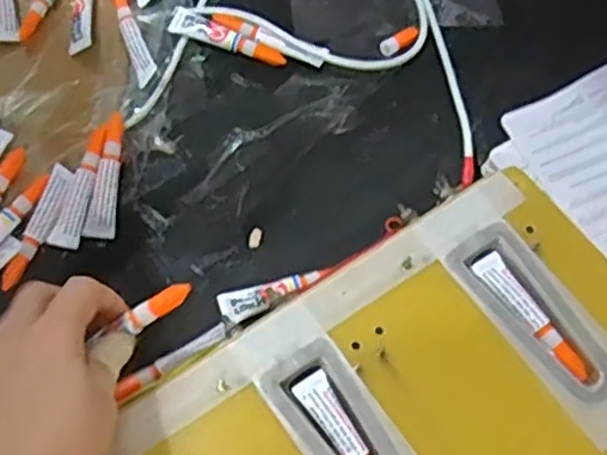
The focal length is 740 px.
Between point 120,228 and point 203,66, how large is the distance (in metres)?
0.14

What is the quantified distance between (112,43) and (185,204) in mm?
140

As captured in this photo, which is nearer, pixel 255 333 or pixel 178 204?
pixel 255 333

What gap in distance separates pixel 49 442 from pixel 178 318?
15.6cm

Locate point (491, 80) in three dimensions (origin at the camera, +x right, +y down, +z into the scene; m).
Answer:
(0.134, -0.104, 0.540)

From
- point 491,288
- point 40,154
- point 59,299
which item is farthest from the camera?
point 40,154

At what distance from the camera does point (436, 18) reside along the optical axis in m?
0.57

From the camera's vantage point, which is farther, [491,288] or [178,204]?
[178,204]

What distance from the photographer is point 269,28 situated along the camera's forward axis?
21.31 inches

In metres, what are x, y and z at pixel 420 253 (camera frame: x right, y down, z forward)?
(0.069, 0.016, 0.440)

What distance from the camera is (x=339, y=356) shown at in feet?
1.35

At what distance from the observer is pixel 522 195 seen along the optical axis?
462 millimetres

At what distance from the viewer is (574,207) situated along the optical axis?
48.9cm

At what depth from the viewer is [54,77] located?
1.720ft

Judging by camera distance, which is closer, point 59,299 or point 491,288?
point 59,299

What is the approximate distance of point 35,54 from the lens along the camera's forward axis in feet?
1.74

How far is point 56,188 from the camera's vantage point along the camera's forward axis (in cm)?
47.8

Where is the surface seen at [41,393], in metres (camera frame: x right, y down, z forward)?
(-0.112, 0.071, 0.310)

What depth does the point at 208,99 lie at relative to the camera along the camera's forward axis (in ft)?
1.74

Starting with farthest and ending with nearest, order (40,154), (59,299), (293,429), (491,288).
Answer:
1. (40,154)
2. (491,288)
3. (293,429)
4. (59,299)

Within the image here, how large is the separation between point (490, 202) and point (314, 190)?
117 mm

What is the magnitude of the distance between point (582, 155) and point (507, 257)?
111mm

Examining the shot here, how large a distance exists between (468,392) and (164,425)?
0.17 metres
